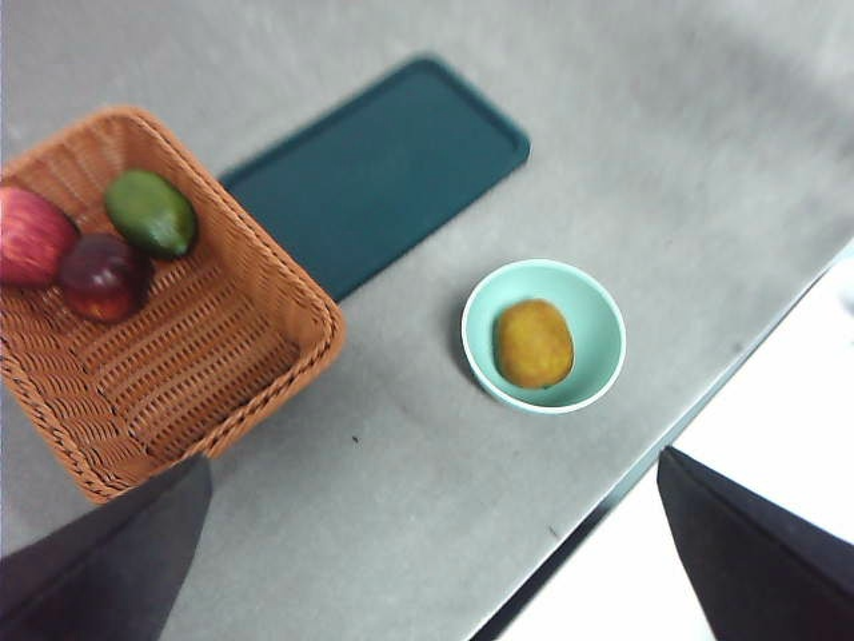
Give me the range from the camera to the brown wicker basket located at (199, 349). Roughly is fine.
roughly 468 mm
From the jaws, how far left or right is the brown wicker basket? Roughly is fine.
184 mm to the left
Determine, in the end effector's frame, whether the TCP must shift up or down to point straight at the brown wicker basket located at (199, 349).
down
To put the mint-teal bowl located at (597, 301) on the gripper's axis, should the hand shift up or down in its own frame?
down
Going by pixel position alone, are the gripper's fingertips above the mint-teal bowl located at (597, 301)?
no
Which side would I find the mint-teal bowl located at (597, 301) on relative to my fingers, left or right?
right
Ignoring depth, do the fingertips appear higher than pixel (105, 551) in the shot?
yes
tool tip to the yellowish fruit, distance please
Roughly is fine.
roughly 330 mm
